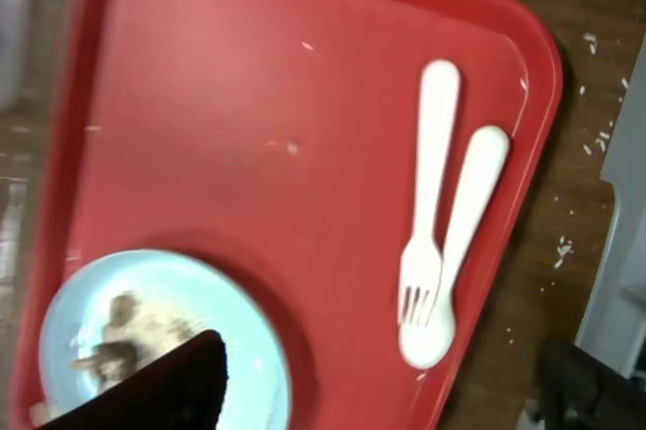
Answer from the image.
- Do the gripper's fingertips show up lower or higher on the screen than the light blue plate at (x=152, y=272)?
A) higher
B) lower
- B) lower
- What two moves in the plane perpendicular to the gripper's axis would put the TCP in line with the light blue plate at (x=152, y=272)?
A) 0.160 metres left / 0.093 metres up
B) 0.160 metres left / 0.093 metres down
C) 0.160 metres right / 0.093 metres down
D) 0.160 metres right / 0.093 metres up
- B) 0.160 metres left / 0.093 metres down
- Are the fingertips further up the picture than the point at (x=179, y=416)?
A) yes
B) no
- A) yes
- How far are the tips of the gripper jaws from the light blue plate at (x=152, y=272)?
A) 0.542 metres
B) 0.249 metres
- B) 0.249 metres
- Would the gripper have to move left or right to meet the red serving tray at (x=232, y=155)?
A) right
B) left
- B) left
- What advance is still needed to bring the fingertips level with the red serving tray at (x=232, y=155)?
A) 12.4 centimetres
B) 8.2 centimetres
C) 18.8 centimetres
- C) 18.8 centimetres
